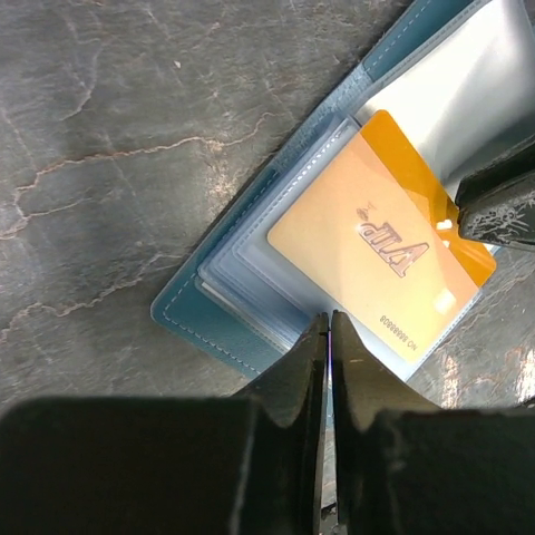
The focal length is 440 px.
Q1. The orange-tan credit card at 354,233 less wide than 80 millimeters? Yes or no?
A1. Yes.

